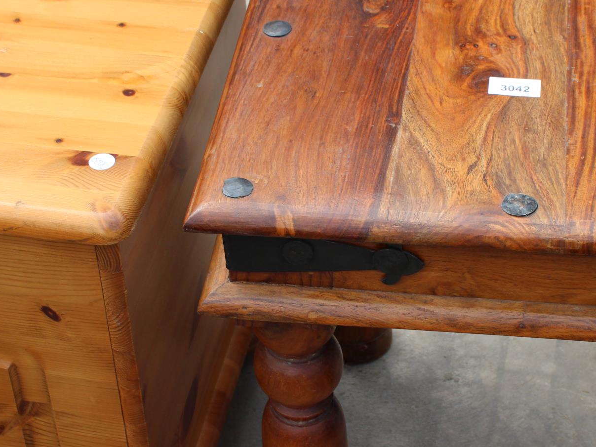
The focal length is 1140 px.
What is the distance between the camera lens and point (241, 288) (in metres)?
1.07

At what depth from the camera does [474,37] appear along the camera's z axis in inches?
47.5

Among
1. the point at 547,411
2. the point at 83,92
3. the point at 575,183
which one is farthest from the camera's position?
the point at 547,411

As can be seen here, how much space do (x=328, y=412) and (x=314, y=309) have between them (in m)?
0.21

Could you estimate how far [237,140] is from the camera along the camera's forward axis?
1086mm

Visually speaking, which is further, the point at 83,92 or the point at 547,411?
the point at 547,411

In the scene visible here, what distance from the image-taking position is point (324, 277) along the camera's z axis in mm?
1055

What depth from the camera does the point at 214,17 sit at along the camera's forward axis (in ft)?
4.35

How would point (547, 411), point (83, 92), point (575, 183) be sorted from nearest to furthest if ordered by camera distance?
point (575, 183)
point (83, 92)
point (547, 411)

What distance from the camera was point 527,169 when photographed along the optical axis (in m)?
1.03

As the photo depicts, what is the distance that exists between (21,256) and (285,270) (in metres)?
0.26

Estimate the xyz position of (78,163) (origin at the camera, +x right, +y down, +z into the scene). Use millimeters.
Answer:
(-212, -57, 1108)

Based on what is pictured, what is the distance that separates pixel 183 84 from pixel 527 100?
14.2 inches

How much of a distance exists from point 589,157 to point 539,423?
72cm

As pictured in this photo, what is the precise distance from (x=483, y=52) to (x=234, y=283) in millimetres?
361

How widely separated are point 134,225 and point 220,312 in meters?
0.12

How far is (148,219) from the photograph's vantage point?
1230 mm

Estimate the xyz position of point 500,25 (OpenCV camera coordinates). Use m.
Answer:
(0.22, -0.21, 1.22)

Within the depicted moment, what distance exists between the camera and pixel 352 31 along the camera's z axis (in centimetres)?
122

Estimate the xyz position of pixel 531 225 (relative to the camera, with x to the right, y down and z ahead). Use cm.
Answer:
(20, 0, 97)

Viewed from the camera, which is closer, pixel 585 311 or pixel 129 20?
pixel 585 311

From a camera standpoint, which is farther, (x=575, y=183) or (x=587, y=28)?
(x=587, y=28)

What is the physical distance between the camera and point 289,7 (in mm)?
1261
